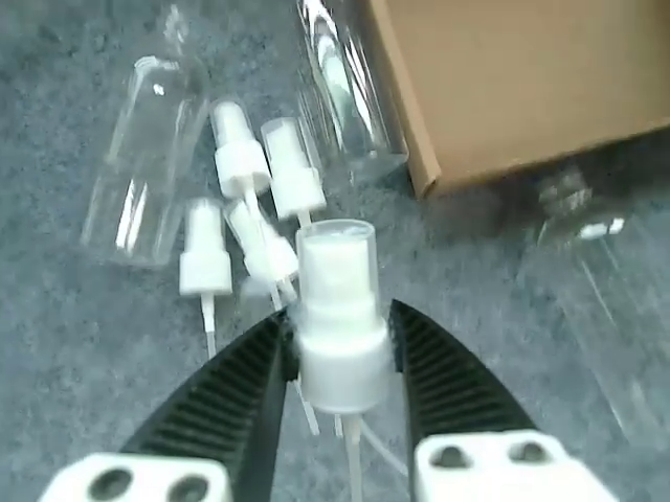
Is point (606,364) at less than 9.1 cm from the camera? No.
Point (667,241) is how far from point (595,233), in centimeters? 3.1 cm.
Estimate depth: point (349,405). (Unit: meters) 0.117 m.
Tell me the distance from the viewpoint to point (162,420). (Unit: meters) 0.088 m.
